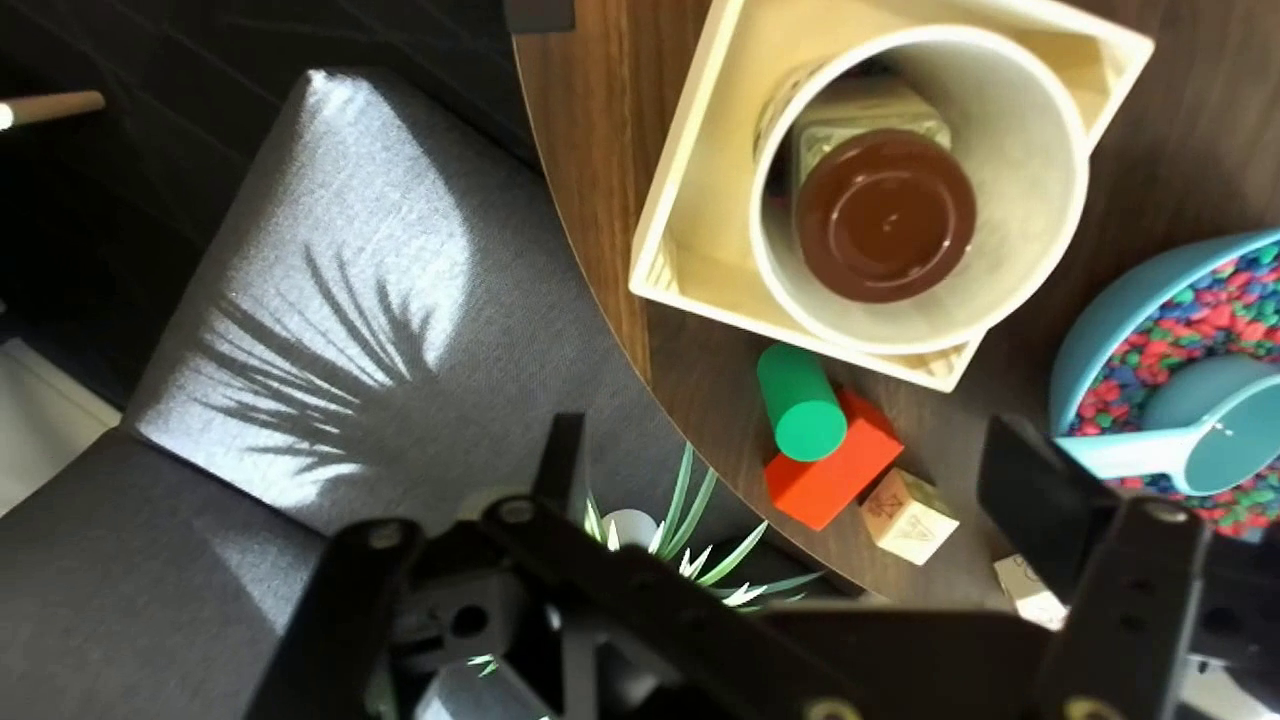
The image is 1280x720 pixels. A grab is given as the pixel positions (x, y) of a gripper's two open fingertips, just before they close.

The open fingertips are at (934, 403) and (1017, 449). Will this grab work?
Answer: No

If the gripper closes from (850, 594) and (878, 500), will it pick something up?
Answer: No

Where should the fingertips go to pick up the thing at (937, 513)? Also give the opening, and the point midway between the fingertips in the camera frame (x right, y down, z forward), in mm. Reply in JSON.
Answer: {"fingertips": [[867, 536], [931, 467]], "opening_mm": 50, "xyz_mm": [128, 71, 372]}

